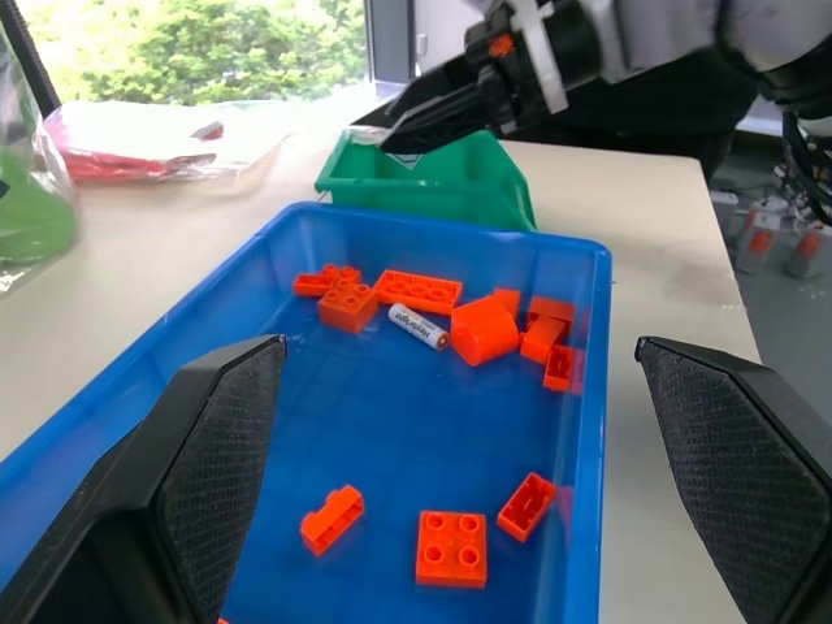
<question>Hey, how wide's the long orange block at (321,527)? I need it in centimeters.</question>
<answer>~1.5 centimeters</answer>
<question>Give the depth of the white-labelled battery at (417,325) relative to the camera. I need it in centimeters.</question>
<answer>~32.9 centimeters</answer>
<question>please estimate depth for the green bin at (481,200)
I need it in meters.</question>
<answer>~0.364 meters</answer>
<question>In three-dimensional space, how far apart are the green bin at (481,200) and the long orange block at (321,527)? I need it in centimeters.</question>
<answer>~24.1 centimeters</answer>
